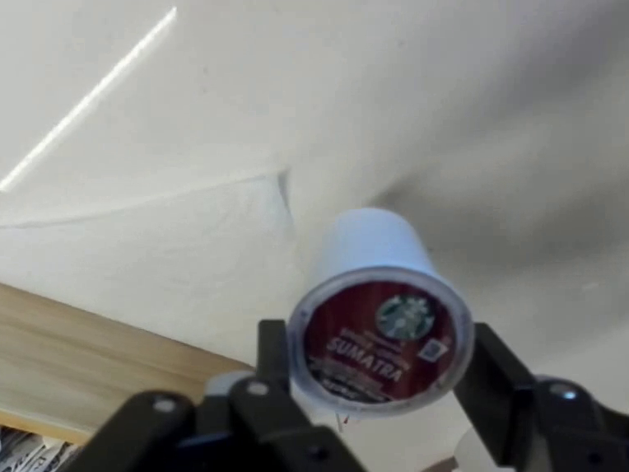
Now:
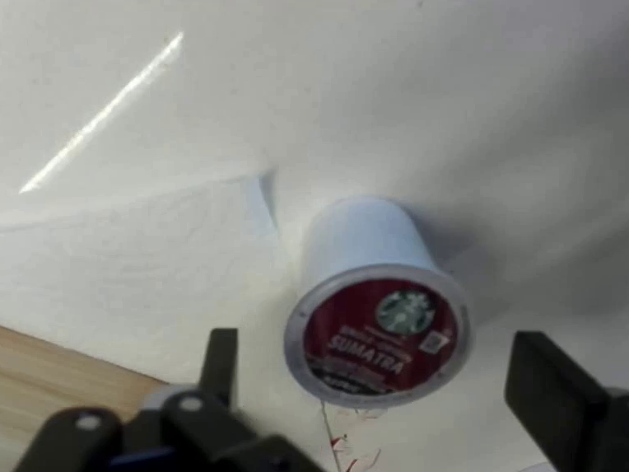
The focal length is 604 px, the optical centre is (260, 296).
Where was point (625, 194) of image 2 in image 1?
[564, 185]
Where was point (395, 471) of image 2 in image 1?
[384, 420]
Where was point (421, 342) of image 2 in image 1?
moved
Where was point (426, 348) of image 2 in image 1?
moved
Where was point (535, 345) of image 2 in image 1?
moved
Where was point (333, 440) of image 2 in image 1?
hidden
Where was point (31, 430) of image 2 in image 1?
[93, 384]
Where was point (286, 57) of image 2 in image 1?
[301, 82]
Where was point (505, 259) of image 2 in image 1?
[471, 238]
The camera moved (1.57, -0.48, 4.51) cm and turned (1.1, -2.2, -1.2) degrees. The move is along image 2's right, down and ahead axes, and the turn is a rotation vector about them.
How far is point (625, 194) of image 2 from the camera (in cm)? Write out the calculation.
Same point in image 1: (564, 185)
Lens distortion: small
Without the rotation = (564, 185) rotated by (-1.1, 2.2, 1.2) degrees = (595, 202)
Shift in x = 595 - 625 = -30 px
Pixels from centre = 595 - 260 = 335 px
Depth = (focal length · move right - pixels from centre · move ahead) / shift = (604 · 1.57 - 335 · 4.51) / (-30) = (948.28 - 1510.85) / (-30) = -562.57 / (-30) = 18.8 cm
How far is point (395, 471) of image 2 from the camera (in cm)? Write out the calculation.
Same point in image 1: (384, 420)
Lens distortion: small
Without the rotation = (384, 420) rotated by (-1.1, 2.2, 1.2) degrees = (406, 436)
Shift in y = 436 - 471 = -35 px
Pixels from centre = 436 - 296 = 140 px
Depth = (focal length · move down - pixels from centre · move ahead) / shift = (604 · (-0.48) - 140 · 4.51) / (-35) = (-289.92 - 631.4) / (-35) = -921.32 / (-35) = 26.3 cm
